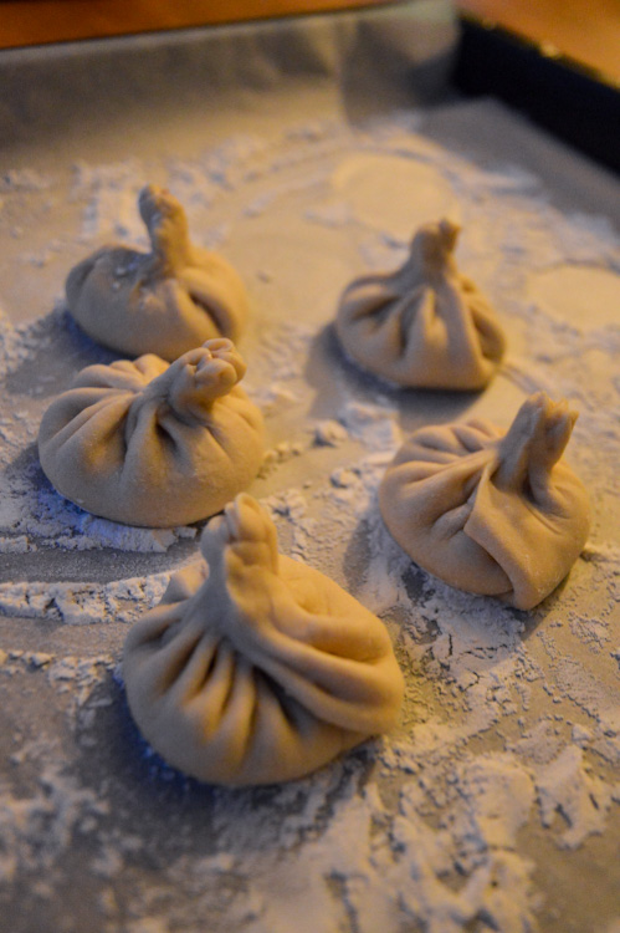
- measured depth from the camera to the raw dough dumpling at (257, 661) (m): 0.245
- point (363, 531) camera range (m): 0.311
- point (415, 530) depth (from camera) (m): 0.298
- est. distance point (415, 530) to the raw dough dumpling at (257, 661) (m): 0.074
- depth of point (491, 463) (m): 0.294
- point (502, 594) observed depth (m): 0.292
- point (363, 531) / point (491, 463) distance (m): 0.044
